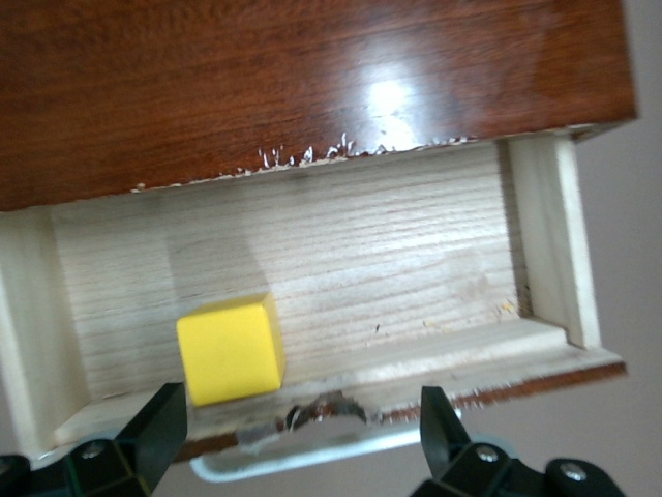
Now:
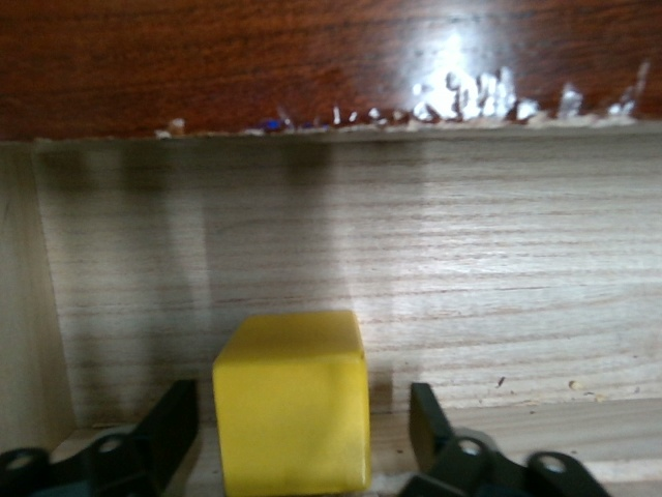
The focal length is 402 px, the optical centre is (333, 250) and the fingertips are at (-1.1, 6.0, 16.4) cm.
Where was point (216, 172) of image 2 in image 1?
[172, 213]
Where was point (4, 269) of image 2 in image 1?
[41, 289]
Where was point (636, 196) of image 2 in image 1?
[439, 195]
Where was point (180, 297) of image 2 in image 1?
[156, 298]
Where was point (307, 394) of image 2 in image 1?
[234, 332]
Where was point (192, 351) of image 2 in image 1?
[167, 334]
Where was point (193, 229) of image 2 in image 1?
[161, 252]
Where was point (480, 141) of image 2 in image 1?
[335, 173]
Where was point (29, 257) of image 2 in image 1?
[54, 282]
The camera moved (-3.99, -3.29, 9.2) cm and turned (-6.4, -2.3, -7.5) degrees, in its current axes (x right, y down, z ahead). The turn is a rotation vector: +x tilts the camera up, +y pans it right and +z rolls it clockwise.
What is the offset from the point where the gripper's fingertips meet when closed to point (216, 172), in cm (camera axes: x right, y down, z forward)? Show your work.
Same point in image 1: (172, 213)
Lens distortion: small
Without the rotation = (172, 213) rotated by (6.4, 2.3, 7.5) degrees = (197, 148)
Disparity in y = 148 - 172 = -24 px
Pixels from centre = 148 - 250 = -102 px
Depth = (focal length * move down - pixels from centre * move ahead) / disparity = (402 * (-3.29) - (-102) * 9.2) / (-24) = (-1322.58 - (-938.4)) / (-24) = -384.18 / (-24) = 16.0 cm
Right of the camera = (x - centre x) * depth / focal length = (216 - 333) * 16.0 / 402 = -4.7 cm
Down from the camera = (y - centre y) * depth / focal length = (172 - 250) * 16.0 / 402 = -3.1 cm
Offset = (right, down, depth) - fingertips = (-4.7, -3.1, 16.0) - (-1.1, 6.0, 16.4) = (-3.6, -9.1, -0.4) cm
Between the fingers? no
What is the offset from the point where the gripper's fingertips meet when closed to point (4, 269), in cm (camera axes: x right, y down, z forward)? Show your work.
Same point in image 1: (41, 289)
Lens distortion: small
Without the rotation = (41, 289) rotated by (6.4, 2.3, 7.5) degrees = (65, 207)
Disparity in y = 207 - 269 = -62 px
Pixels from centre = 207 - 250 = -43 px
Depth = (focal length * move down - pixels from centre * move ahead) / disparity = (402 * (-3.29) - (-43) * 9.2) / (-62) = (-1322.58 - (-395.6)) / (-62) = -926.98 / (-62) = 15.0 cm
Right of the camera ≈ -12.5 cm
Down from the camera ≈ 0.7 cm
Offset = (right, down, depth) - fingertips = (-12.5, 0.7, 15.0) - (-1.1, 6.0, 16.4) = (-11.4, -5.3, -1.4) cm
Between the fingers? no
